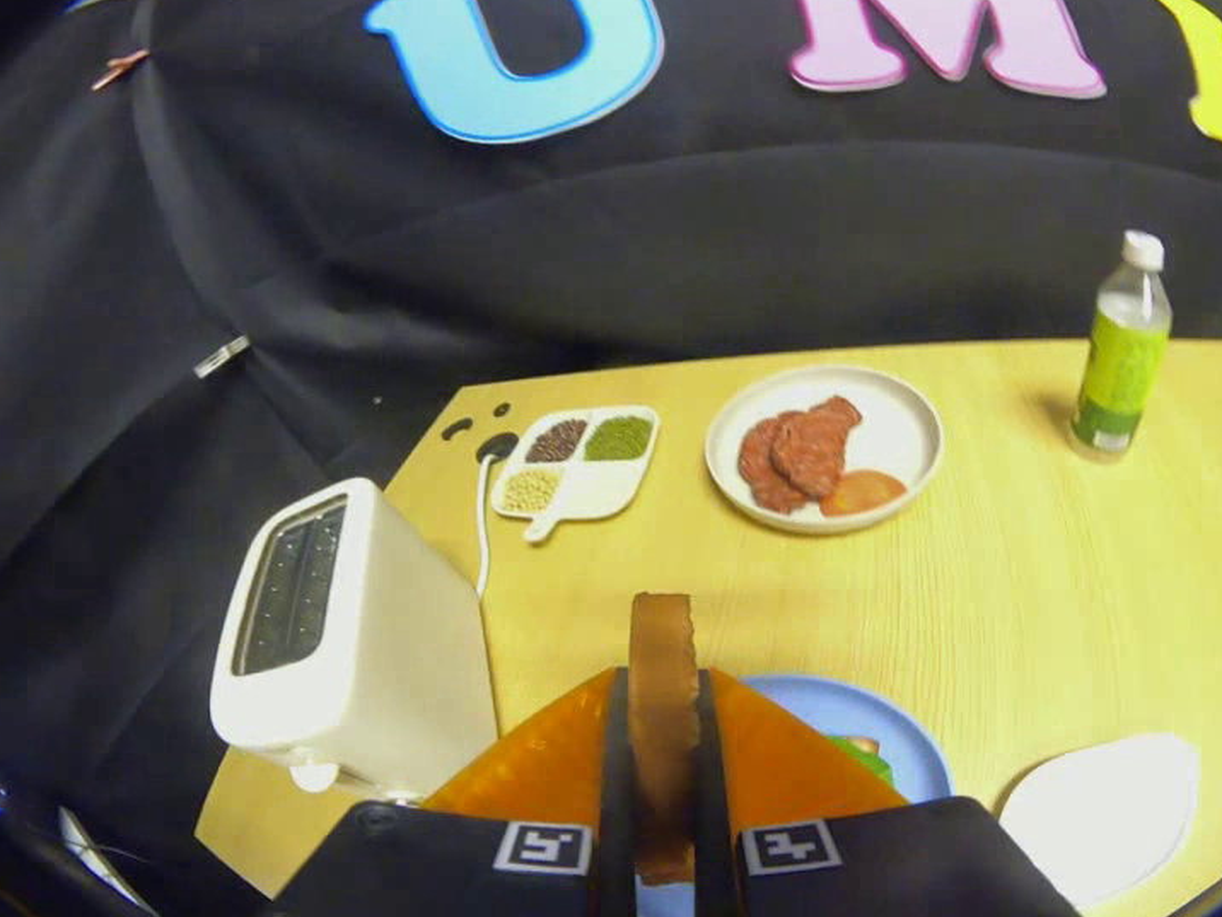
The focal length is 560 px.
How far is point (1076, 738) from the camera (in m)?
0.226
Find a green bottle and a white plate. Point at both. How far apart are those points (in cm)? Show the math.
Green bottle: pixel (1128, 333), depth ≈ 28.9 cm
White plate: pixel (895, 444), depth ≈ 46.2 cm
Difference across the image ≈ 15.7 cm
Depth difference = 46.2 − 28.9 = 17.3 cm
Total distance = √(difference across the image² + depth difference²) = √(15.7² + 17.3²) = 23.4 cm
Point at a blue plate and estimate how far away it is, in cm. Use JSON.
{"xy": [833, 706], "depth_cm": 29.1}
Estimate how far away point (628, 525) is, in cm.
47.9
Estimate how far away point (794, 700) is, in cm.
30.2
